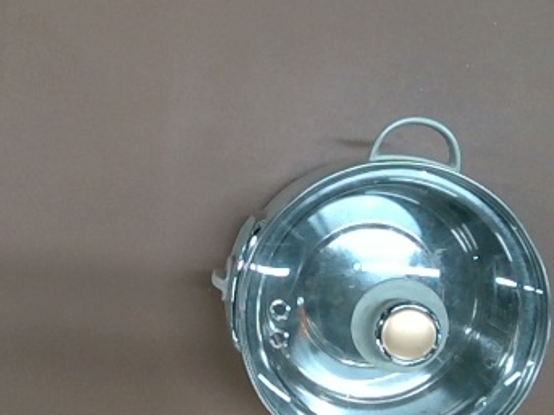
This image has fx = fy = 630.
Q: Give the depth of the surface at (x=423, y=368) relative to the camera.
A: The camera is 55.7 centimetres from the surface at (x=423, y=368).
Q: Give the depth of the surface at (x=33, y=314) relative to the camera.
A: The camera is 60.3 centimetres from the surface at (x=33, y=314).
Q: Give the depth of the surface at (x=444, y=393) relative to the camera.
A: The camera is 53.7 centimetres from the surface at (x=444, y=393).
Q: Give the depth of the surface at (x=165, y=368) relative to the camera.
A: The camera is 60.9 centimetres from the surface at (x=165, y=368).
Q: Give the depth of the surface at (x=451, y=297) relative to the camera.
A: The camera is 56.8 centimetres from the surface at (x=451, y=297).
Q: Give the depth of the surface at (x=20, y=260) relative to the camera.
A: The camera is 60.2 centimetres from the surface at (x=20, y=260).
